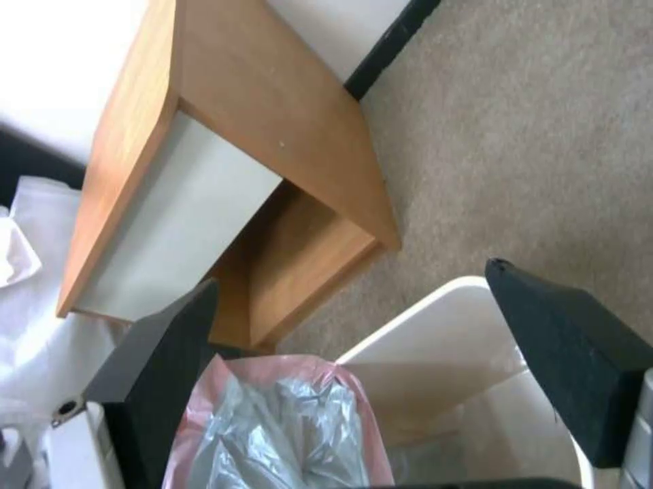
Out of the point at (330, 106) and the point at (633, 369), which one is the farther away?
the point at (330, 106)
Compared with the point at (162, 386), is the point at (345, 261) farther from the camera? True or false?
true
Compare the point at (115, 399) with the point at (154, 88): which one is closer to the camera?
the point at (115, 399)
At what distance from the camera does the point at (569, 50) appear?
roughly 49.8 cm
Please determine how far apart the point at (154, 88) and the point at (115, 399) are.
roughly 36.2 cm
